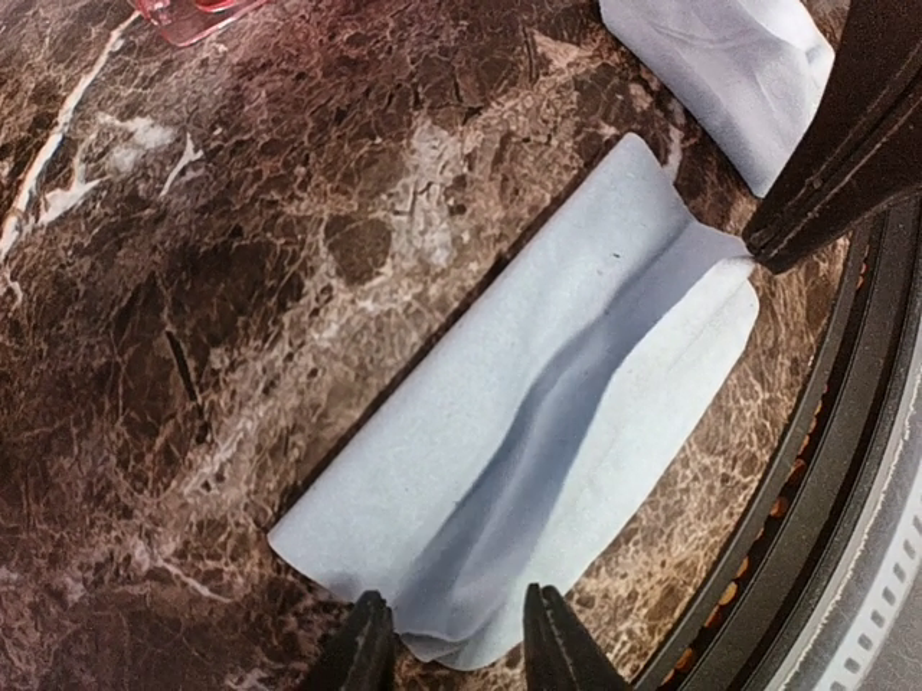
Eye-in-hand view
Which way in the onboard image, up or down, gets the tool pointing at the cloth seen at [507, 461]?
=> up
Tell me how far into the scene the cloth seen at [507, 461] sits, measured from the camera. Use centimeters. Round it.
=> 11 cm
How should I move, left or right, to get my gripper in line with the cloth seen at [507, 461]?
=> right
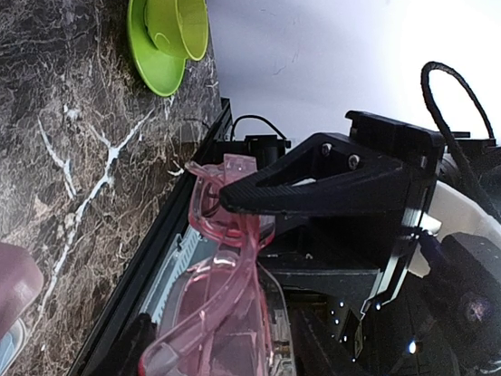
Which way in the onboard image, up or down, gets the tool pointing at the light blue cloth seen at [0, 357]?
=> down
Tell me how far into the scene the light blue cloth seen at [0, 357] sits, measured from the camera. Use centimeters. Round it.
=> 13 cm
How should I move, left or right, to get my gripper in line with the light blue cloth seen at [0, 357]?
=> left
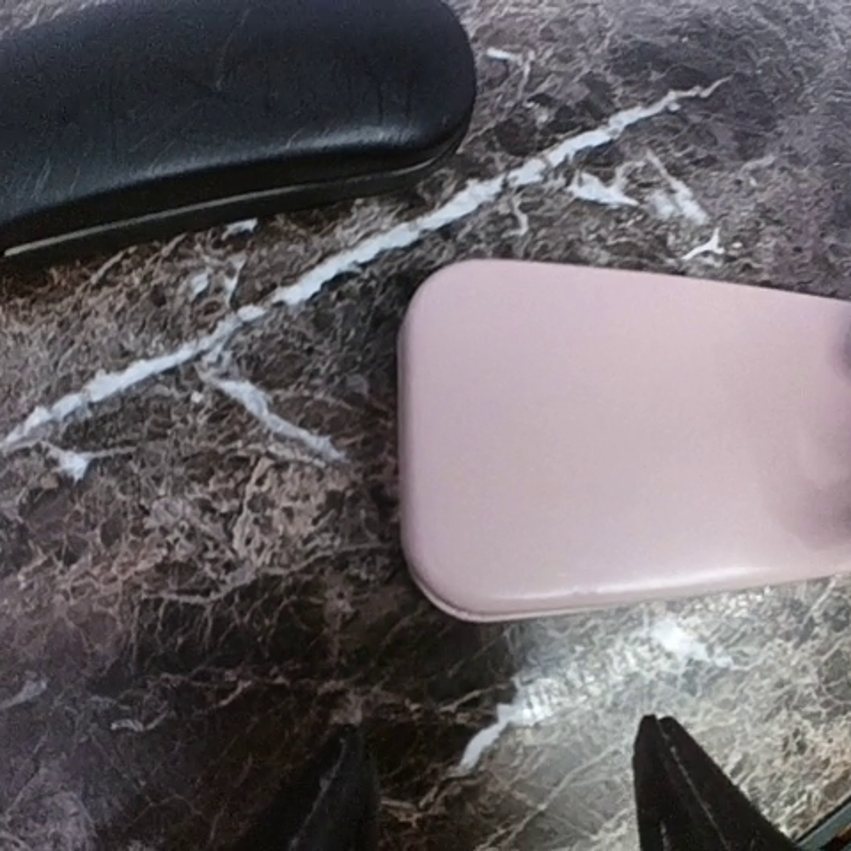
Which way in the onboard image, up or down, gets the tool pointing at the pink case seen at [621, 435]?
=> up
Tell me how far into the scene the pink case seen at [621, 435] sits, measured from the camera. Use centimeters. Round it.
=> 11 cm
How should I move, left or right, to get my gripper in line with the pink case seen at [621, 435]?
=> right
